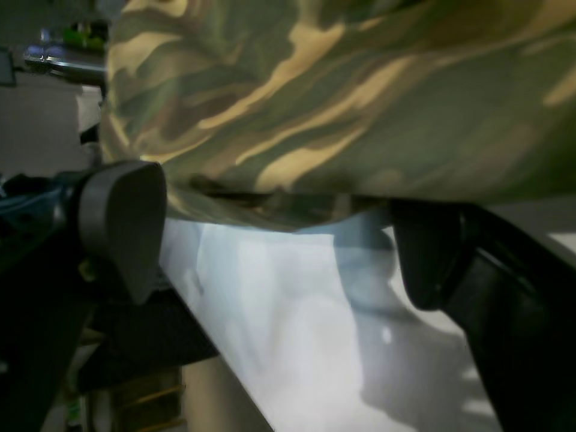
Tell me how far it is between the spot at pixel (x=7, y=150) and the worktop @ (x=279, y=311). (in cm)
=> 399.5
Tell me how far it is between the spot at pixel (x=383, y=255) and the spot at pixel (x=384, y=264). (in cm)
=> 0.4
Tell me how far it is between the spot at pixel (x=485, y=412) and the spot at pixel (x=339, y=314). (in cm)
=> 7.4
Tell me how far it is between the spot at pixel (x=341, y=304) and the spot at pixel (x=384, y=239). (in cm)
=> 4.7
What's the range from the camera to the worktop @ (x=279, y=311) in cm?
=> 22.8
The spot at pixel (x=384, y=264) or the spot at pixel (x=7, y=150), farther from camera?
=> spot at pixel (x=7, y=150)
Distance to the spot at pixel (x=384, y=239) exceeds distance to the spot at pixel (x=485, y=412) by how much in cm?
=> 3.3
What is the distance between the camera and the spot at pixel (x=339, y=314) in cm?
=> 17.5
